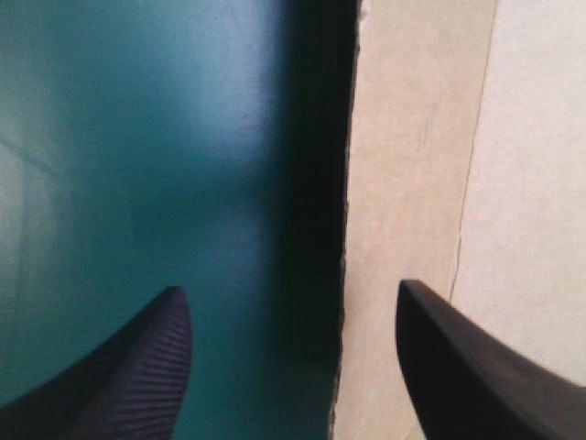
Report the depth value at the surface at (x=54, y=260). Tell me briefly.
Looks like 17.3 centimeters.

Estimate the distance between the camera and the surface at (x=455, y=213). Tell me briefly.
Roughly 20.9 centimeters.

which one is more distant the surface at (x=414, y=401) or the surface at (x=167, y=199)
Answer in a sentence.
I think the surface at (x=167, y=199).

Quick one: depth of the surface at (x=552, y=259)? Answer in a sentence.
It's roughly 23.2 centimeters from the lens.

How far into the scene is the surface at (x=281, y=236), counting from the camera? Tell me briefly.
Around 19.3 centimeters.

Find the real distance, not the image one, between the surface at (x=414, y=401) and the surface at (x=281, y=236). Tell me briefly.
Just about 9.7 centimeters.

What's the camera depth reading for the surface at (x=186, y=40)? Tell me briefly.
Approximately 16.5 centimeters.

How far does the surface at (x=167, y=199) sit from the surface at (x=186, y=40)? Answer in a sentence.
They're about 6.0 centimeters apart.

